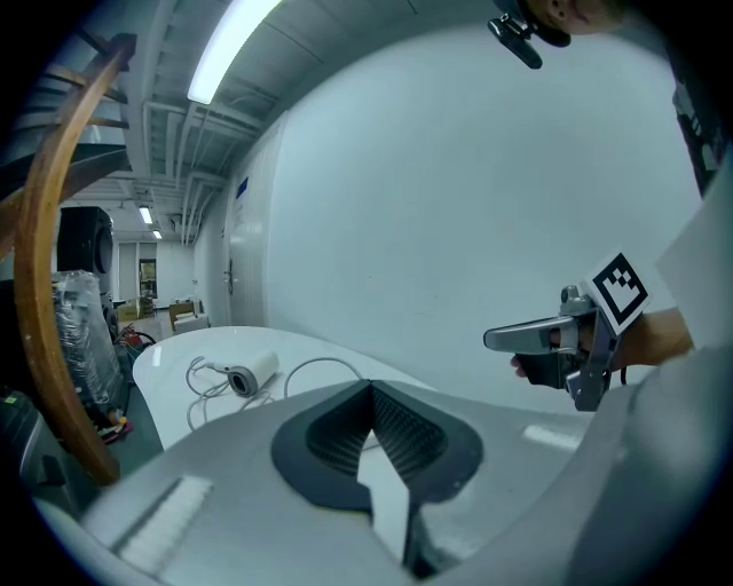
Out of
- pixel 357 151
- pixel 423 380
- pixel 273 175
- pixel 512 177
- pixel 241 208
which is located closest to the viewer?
pixel 512 177

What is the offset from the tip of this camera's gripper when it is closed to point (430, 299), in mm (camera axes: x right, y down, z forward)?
(142, -41, 308)

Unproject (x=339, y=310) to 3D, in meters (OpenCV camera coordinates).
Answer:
(-0.103, 0.057, 0.587)

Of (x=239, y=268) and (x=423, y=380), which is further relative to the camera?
(x=239, y=268)

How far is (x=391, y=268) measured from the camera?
47.0 centimetres

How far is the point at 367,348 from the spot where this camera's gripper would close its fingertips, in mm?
440

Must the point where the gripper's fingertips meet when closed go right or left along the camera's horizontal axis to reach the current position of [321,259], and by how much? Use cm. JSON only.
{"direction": "left", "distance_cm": 18.6}

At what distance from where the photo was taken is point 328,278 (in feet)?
1.989

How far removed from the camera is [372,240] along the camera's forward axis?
0.495 m

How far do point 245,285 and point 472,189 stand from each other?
1375 millimetres

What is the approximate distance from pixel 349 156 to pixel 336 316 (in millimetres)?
574

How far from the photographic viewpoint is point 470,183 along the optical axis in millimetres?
336

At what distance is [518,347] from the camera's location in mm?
146

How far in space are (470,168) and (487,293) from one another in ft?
0.996

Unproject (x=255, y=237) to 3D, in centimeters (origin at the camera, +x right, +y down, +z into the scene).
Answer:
(-70.7, -35.5, 94.0)

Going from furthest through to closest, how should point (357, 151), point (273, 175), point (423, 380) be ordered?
point (273, 175) > point (357, 151) > point (423, 380)

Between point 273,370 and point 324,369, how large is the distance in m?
0.134

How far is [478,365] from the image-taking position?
358mm

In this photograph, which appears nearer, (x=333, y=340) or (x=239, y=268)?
(x=333, y=340)

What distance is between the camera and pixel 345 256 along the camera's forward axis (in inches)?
21.86

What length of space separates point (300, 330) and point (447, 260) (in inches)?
25.16

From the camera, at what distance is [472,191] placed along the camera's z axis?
0.337m

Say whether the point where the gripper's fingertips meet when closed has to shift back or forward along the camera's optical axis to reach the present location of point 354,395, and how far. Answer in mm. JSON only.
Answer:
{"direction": "back", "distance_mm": 23}

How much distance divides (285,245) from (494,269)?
31.56 inches

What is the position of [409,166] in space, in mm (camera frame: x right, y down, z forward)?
(110, -355, 411)

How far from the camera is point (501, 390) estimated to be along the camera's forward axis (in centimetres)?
32.5

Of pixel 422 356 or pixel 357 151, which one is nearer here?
pixel 422 356
